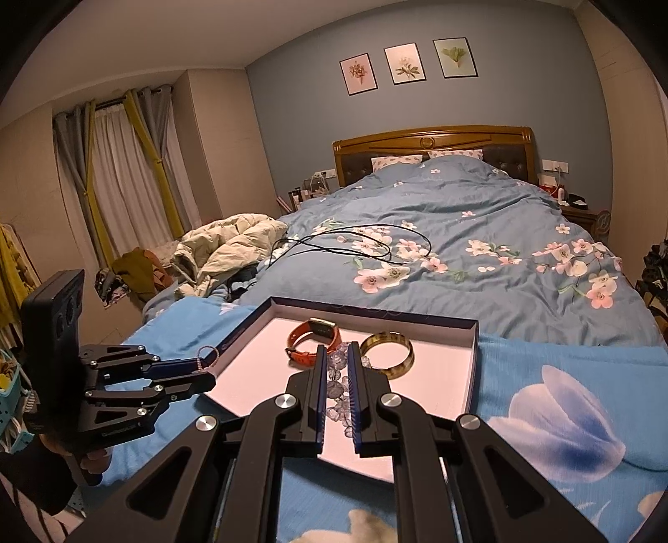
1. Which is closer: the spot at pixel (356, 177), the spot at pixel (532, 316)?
The spot at pixel (532, 316)
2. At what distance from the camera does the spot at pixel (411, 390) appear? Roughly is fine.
23 centimeters
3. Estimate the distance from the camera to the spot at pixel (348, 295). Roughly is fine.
55 centimeters
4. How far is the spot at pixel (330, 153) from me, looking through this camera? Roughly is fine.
233 centimeters
